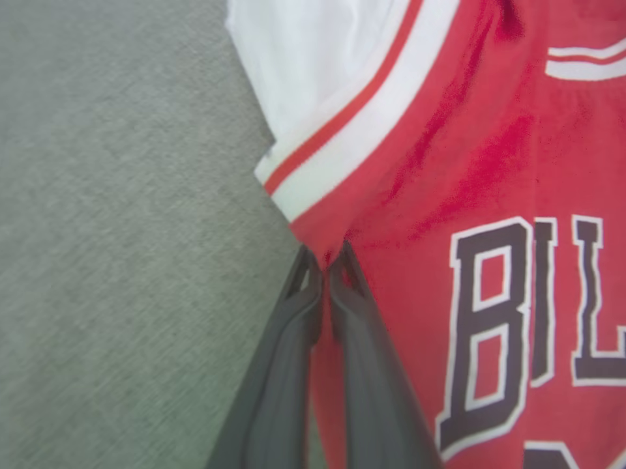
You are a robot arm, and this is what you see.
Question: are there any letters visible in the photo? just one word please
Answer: yes

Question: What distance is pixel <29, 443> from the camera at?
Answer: About 108 mm

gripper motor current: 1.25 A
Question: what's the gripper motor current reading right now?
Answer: the gripper motor current is 1.25 A.

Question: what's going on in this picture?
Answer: a dark two-fingered gripper is at the edge of a sports jersey lying on a plain, slightly textured surface.

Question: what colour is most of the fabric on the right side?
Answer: red

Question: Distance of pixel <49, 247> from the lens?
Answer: About 121 mm

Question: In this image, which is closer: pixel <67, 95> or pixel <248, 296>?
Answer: Pixel <248, 296>

